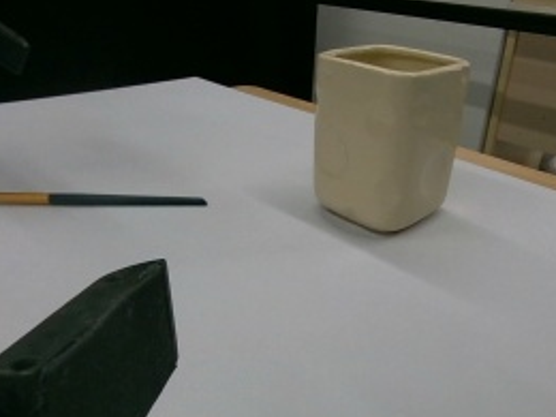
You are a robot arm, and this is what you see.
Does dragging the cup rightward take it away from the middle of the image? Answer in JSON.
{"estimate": "yes"}

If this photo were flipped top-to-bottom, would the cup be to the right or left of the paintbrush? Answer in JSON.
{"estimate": "right"}

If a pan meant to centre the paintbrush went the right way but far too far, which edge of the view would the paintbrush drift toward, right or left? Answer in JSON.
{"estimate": "right"}

